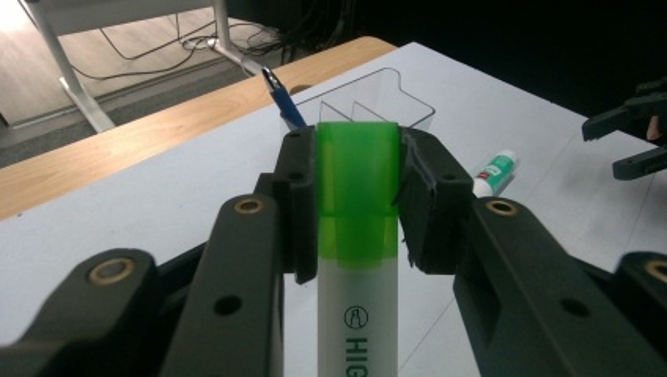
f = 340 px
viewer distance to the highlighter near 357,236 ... 8.9 cm
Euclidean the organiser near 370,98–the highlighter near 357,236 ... 24.7 cm
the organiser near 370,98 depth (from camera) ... 31.5 cm
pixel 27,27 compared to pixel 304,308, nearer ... Pixel 304,308
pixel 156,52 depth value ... 177.6 cm
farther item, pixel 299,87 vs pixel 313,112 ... Pixel 299,87
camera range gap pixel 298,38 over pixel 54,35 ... 50.9 cm
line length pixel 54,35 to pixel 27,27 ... 84.0 cm
